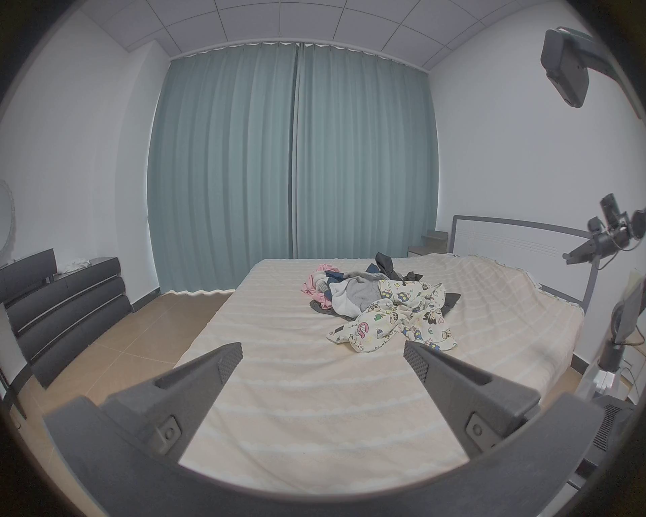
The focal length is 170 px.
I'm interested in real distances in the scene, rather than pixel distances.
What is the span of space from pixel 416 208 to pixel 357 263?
1.126 metres

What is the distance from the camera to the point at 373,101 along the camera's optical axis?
1457 mm

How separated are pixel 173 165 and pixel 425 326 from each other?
2316 mm

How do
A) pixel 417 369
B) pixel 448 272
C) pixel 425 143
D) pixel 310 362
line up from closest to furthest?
pixel 417 369 → pixel 310 362 → pixel 448 272 → pixel 425 143

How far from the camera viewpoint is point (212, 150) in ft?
4.423

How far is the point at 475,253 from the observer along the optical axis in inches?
52.70

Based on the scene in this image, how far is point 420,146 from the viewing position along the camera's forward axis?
1.655 metres

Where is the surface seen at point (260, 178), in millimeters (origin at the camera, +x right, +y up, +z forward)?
(-579, 751, 1502)

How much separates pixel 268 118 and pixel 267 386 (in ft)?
6.462

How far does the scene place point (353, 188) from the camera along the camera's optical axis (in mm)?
1665

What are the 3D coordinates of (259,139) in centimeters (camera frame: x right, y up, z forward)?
(-59.4, 112.4, 140.5)

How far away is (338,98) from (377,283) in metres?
1.891

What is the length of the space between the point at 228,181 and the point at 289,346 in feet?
5.280

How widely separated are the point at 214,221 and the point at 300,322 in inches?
58.27

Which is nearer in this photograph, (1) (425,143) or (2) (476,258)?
(2) (476,258)

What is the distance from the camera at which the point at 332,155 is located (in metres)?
1.553

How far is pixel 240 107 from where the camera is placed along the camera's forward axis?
4.190 feet

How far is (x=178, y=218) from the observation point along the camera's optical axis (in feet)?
4.735

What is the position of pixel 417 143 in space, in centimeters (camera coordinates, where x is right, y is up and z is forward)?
(109.8, 133.0, 163.9)

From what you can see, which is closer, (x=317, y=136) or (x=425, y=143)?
(x=317, y=136)

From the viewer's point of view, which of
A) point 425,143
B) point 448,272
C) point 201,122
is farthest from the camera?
point 425,143

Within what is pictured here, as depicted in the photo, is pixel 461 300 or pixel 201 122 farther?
pixel 201 122

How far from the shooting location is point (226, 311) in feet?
2.121
